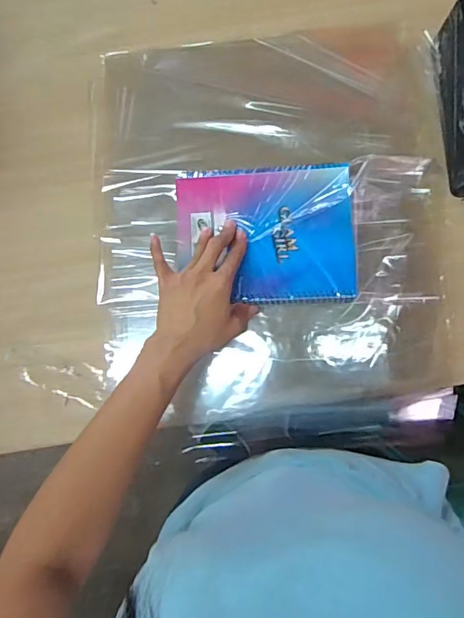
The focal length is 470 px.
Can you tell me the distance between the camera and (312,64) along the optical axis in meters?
0.61

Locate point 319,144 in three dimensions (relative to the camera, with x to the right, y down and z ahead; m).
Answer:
(0.114, -0.218, 0.606)

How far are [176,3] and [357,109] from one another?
292 millimetres

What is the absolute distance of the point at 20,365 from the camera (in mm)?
639

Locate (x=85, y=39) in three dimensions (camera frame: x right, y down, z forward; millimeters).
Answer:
(-206, -380, 630)

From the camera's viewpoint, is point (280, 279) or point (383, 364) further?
point (383, 364)

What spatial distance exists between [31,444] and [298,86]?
0.59 meters

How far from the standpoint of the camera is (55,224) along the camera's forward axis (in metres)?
0.65

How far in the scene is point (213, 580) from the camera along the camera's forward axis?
0.789ft

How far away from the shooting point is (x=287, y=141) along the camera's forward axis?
0.61 metres

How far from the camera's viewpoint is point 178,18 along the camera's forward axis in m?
0.62

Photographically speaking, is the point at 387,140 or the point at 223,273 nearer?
the point at 223,273

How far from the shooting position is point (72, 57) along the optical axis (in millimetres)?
629

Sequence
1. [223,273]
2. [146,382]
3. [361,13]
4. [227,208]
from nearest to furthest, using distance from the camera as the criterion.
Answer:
[146,382]
[223,273]
[227,208]
[361,13]

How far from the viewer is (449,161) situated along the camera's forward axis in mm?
570

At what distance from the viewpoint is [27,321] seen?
634 millimetres

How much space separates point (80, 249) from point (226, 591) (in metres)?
0.51

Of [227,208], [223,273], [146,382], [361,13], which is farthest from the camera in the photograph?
[361,13]

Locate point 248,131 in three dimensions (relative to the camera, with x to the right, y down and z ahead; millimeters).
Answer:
(23, -243, 622)

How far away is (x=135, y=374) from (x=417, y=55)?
528mm

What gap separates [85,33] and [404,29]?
433 mm

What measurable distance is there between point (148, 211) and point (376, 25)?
39.3cm

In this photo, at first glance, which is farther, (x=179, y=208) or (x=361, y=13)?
(x=361, y=13)
